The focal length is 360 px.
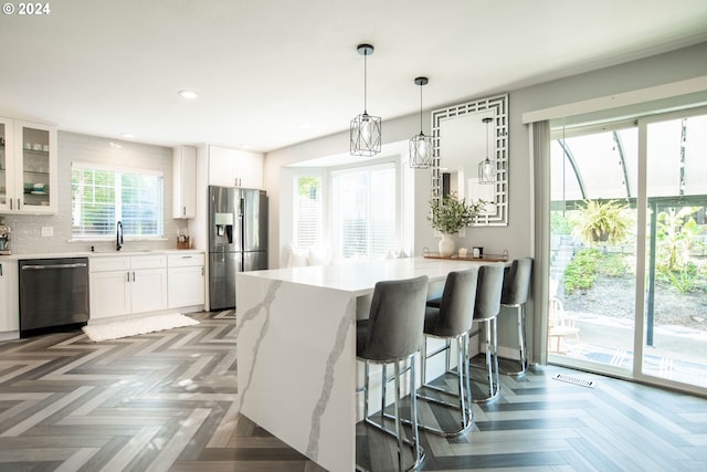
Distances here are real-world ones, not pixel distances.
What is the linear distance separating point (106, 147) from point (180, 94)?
2.54 metres

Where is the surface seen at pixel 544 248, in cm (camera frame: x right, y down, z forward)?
(170, 11, 323)

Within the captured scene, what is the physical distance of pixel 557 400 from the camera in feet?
8.62

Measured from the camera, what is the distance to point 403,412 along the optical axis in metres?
2.50

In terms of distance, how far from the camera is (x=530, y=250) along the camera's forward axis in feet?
10.8

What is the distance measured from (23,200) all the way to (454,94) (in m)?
5.08

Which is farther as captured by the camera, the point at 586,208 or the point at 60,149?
the point at 60,149

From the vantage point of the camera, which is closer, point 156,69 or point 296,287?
point 296,287

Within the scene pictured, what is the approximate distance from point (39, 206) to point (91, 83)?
2169mm

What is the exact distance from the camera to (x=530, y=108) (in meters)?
3.32

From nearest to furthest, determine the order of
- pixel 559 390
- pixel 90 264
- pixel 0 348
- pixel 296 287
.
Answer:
pixel 296 287 < pixel 559 390 < pixel 0 348 < pixel 90 264

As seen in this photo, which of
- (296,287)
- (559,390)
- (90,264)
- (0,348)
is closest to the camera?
(296,287)

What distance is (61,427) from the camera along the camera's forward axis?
7.50 feet

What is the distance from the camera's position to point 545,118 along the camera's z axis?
319 centimetres

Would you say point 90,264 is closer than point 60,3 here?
No

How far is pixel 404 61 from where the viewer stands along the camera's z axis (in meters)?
2.83

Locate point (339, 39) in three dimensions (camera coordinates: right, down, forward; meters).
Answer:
(-0.10, -1.36, 2.51)

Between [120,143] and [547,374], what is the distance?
6.14 meters

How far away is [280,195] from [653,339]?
4971 millimetres

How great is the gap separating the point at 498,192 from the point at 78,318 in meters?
5.11

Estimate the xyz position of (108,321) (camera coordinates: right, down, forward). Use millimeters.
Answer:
(-3237, 1125, 4793)

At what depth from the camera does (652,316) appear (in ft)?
9.61

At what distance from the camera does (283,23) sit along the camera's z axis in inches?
91.7
